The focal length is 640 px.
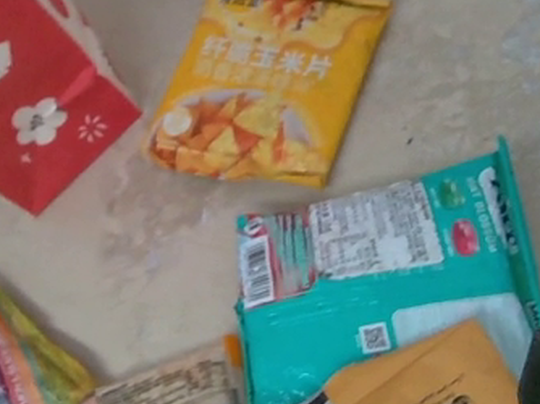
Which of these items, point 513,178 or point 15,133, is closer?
point 513,178

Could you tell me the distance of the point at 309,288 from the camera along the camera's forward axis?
317mm

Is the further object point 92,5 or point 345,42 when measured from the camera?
point 92,5

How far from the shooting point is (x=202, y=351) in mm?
352

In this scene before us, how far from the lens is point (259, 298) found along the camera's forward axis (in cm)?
32.9

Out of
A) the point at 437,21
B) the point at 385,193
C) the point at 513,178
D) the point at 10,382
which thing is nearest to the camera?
the point at 513,178

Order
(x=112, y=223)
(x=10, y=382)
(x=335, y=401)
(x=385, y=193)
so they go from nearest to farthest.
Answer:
(x=335, y=401)
(x=385, y=193)
(x=10, y=382)
(x=112, y=223)

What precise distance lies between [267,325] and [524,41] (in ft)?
0.711

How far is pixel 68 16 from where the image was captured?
37.7cm

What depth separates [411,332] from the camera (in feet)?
0.977

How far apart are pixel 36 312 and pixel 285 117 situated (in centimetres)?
20.7

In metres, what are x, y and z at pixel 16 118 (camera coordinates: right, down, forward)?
(-0.157, -0.051, 0.380)

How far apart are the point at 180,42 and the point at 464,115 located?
212mm

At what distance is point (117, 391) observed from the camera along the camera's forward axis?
0.356 metres

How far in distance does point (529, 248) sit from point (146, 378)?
20.6cm

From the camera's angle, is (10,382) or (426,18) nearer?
(10,382)

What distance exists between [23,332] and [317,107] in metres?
0.228

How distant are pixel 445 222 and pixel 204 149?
0.511 feet

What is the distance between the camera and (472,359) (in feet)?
0.903

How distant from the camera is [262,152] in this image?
382 millimetres

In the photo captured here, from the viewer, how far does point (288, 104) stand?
1.273 ft

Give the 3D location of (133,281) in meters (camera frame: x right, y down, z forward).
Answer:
(-0.086, 0.050, 0.398)

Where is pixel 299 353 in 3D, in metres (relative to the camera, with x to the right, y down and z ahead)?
(0.013, 0.071, 0.311)
